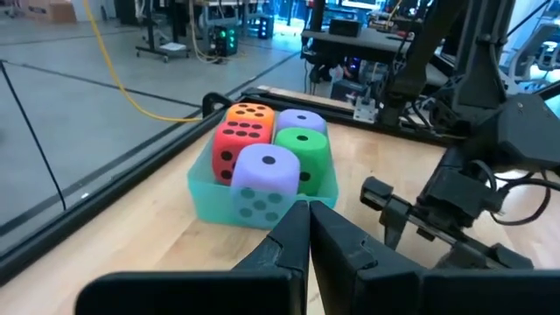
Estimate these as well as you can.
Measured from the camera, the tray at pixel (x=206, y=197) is 33.7 centimetres away.
